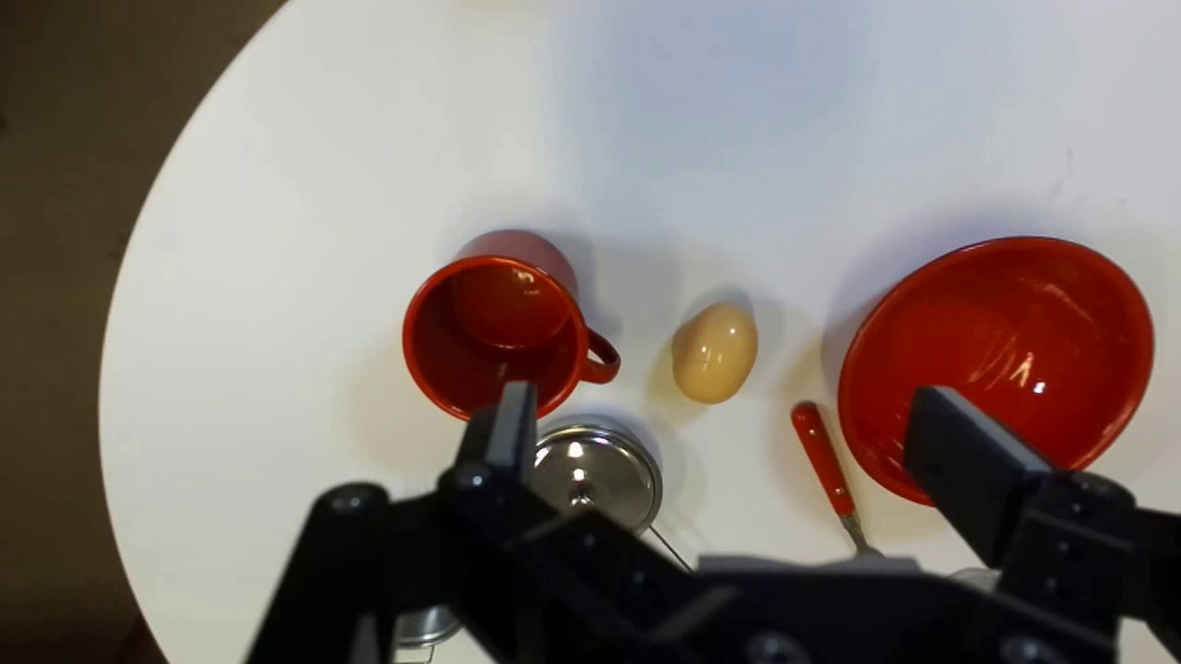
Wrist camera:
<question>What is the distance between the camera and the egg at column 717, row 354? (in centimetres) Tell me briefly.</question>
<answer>The egg at column 717, row 354 lies at roughly 38.2 cm from the camera.</answer>
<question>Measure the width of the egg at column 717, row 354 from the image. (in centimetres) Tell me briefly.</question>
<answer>The real width of the egg at column 717, row 354 is roughly 5.8 cm.</answer>
